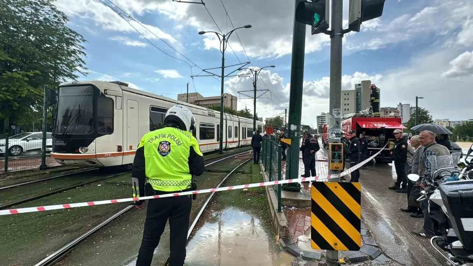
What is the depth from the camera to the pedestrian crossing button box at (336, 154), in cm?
301.8
